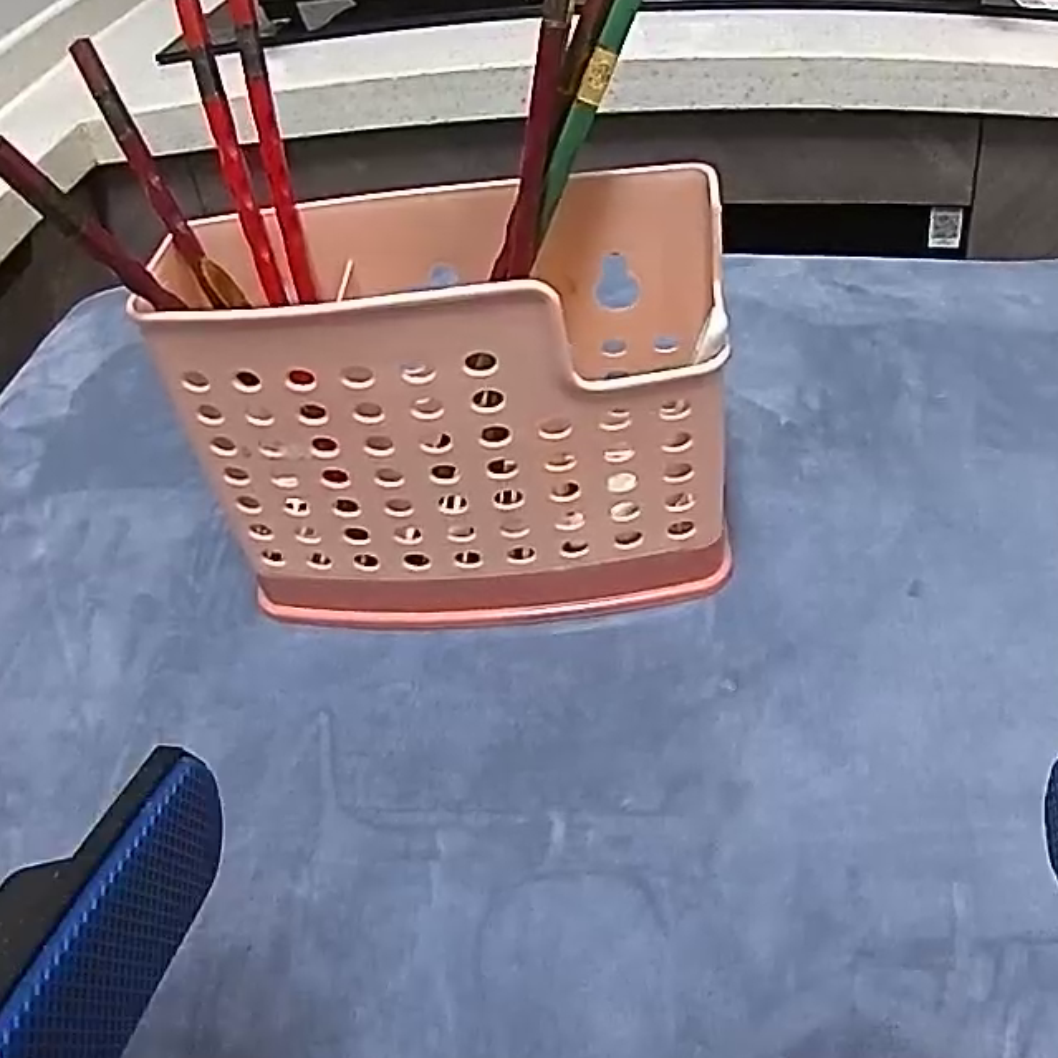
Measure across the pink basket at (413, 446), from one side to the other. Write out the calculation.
Real size ≈ 15.7 cm
Edge pixels: (418, 189), (460, 622)
Apparent size = √((460 − 418)² + (622 − 189)²) = 435 px
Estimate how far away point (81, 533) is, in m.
0.426
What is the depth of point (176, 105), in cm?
67.6
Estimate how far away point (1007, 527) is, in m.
0.393
